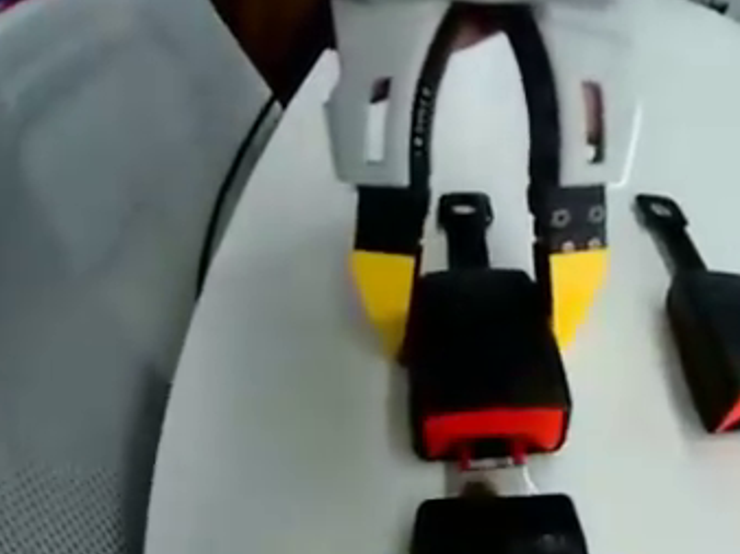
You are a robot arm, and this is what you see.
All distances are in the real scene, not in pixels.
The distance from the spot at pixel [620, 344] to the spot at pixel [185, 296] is 22.4 centimeters.
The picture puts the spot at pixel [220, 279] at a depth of 23.6 centimeters.
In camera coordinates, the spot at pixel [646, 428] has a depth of 13.9 centimeters.
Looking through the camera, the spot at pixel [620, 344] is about 16.8 centimeters away.
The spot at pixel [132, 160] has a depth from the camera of 23.0 centimeters.
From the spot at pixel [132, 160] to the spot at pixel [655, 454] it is 28.6 centimeters.
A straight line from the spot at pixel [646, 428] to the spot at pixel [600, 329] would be 4.9 centimeters long.
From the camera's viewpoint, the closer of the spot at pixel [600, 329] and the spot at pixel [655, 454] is the spot at pixel [655, 454].
